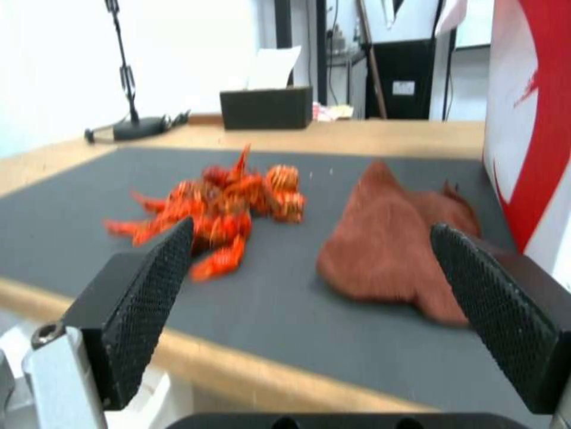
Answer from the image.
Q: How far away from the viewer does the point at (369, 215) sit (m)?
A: approx. 0.295 m
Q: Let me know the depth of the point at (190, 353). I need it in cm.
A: approx. 21.5 cm
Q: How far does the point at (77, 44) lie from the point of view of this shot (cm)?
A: approx. 100.7 cm
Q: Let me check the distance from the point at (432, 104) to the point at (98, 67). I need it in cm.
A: approx. 241.3 cm
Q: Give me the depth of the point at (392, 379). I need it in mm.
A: approx. 186 mm
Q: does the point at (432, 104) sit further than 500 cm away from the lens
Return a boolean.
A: false
